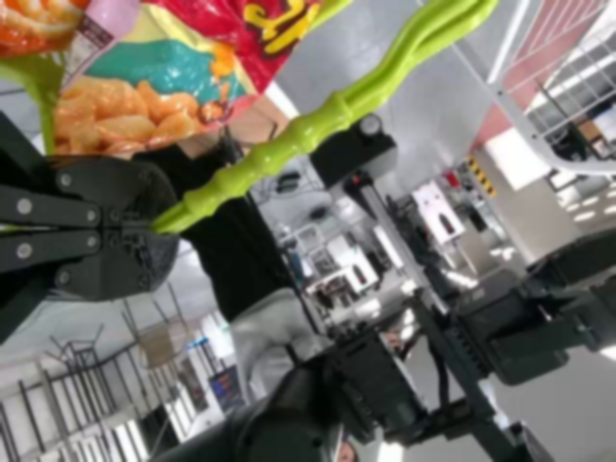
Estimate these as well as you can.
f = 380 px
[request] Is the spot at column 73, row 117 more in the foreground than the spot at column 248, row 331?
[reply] Yes
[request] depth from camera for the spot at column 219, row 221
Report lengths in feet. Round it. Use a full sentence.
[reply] The z-distance from the camera to the spot at column 219, row 221 is 4 feet.
